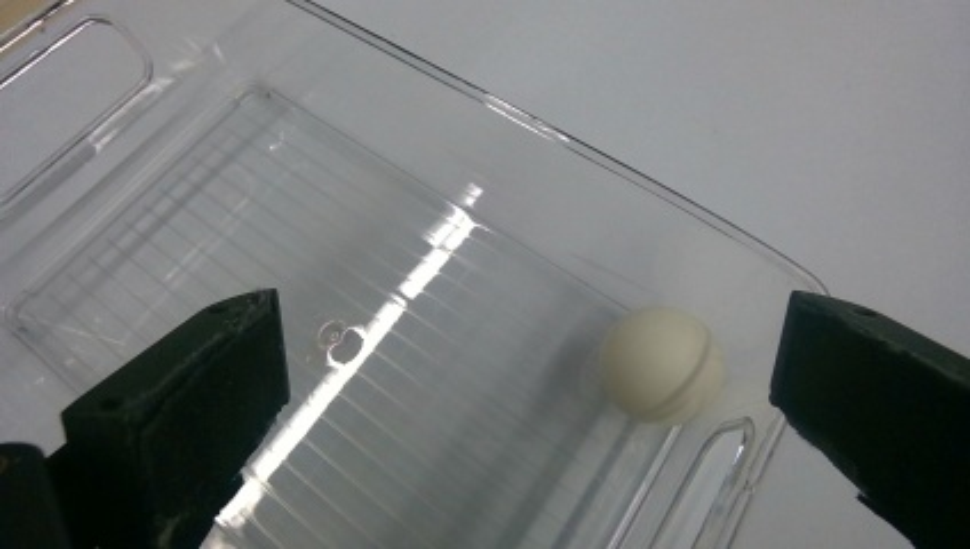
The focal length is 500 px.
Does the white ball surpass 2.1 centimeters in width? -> yes
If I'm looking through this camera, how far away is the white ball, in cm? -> 15.4 centimeters
